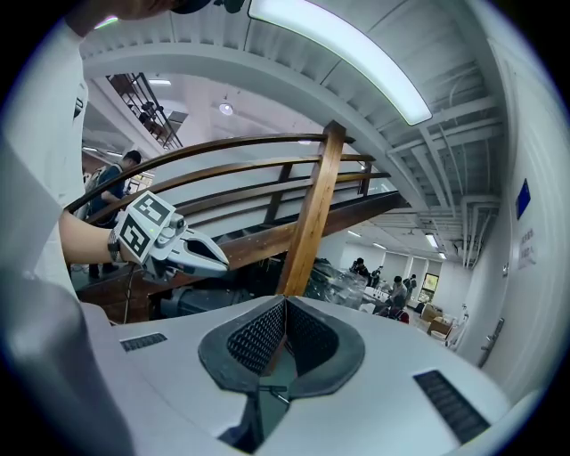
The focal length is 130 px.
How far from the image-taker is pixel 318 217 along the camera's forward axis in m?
0.922

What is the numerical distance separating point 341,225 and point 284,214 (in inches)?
53.83

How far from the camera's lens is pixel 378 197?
55.04 inches

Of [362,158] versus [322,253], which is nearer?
[362,158]

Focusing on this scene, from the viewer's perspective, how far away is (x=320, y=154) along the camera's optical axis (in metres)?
0.975

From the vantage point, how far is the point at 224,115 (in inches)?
64.51

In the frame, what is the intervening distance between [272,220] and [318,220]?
4.820 ft

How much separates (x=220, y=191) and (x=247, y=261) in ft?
5.017

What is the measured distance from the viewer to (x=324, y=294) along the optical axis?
123.5 cm

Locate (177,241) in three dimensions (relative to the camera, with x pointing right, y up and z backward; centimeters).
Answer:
(-19.5, -2.3, -20.3)

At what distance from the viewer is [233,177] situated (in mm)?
2013

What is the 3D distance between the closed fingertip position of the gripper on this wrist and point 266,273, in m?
1.385

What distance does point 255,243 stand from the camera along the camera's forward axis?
36.71 inches

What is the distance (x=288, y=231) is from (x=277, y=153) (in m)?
1.842

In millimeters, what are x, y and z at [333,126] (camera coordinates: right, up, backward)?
(405, 877, -956)

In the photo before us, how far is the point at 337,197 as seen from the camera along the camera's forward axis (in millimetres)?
2771

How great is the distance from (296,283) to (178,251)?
2.656 feet

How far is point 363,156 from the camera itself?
1.165 meters

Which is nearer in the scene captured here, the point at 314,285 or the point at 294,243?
the point at 294,243

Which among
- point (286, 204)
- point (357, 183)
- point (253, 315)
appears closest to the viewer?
point (253, 315)

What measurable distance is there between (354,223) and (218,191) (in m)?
1.949

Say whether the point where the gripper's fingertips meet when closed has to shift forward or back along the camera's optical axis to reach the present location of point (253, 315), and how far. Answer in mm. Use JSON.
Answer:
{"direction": "back", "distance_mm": 35}

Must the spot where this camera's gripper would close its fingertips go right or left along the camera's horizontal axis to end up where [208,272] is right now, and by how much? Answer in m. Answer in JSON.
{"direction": "left", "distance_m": 0.131}

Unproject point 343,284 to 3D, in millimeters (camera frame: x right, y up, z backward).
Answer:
(559, -544, -1207)

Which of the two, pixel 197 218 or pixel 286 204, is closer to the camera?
pixel 197 218

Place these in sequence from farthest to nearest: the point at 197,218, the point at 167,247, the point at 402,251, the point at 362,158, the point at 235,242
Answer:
the point at 402,251 > the point at 197,218 > the point at 362,158 > the point at 235,242 > the point at 167,247

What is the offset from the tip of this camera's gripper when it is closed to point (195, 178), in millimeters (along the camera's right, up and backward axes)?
(-533, 354, -579)
